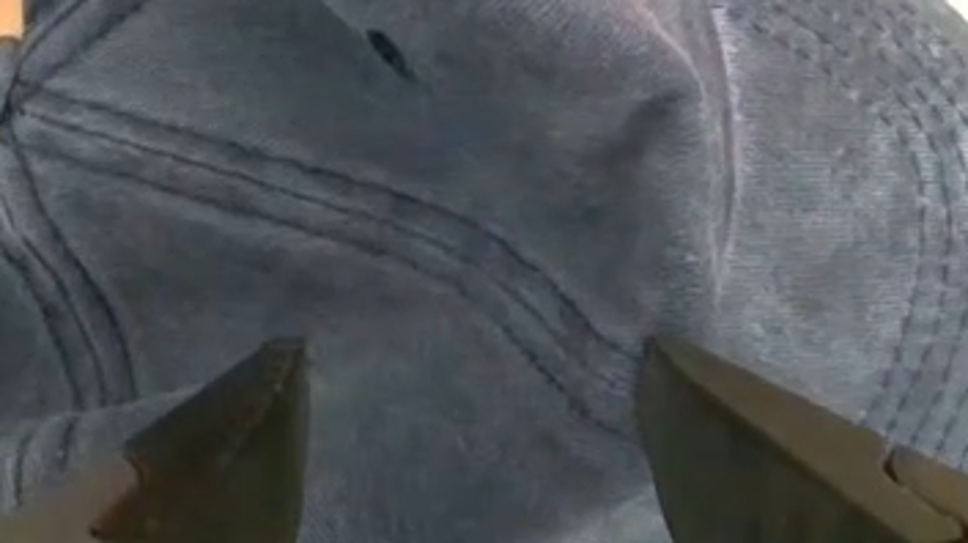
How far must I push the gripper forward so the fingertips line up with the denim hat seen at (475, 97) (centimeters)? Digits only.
4

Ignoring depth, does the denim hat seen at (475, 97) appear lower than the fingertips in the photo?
no

